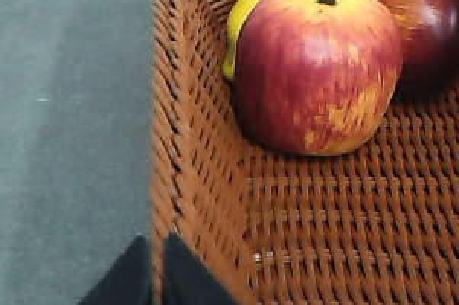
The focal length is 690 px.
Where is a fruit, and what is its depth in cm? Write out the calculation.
Position in the image: (320, 57)
Edge pixels: (237, 58), (396, 79)
Apparent size = √((396 − 237)² + (79 − 58)²) = 160 px
Physical size ≈ 6.6 cm
Distance = focal length × physical size / apparent size = 690 × 6.6 / 160 = 28.5 cm
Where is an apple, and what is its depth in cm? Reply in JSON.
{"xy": [432, 8], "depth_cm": 32.2}
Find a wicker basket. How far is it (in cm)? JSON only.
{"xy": [446, 263], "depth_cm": 26.2}
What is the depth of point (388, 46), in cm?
28.4
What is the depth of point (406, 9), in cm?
32.2
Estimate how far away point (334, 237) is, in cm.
27.3
